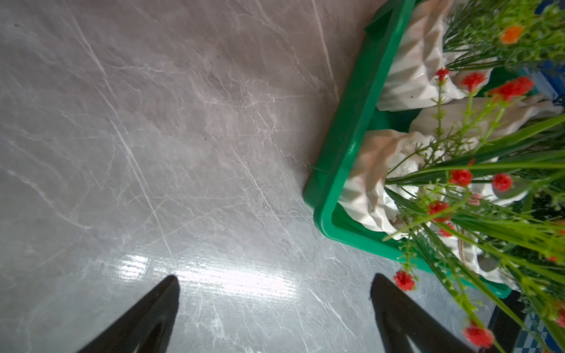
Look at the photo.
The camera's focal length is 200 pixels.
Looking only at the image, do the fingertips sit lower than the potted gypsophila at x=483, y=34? Yes.
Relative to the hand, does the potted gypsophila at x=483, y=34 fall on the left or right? The answer is right.
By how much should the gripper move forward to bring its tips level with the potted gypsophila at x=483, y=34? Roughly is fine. Roughly 9 cm.
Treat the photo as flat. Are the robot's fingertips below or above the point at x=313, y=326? The robot's fingertips appear above the point at x=313, y=326 in the photo.
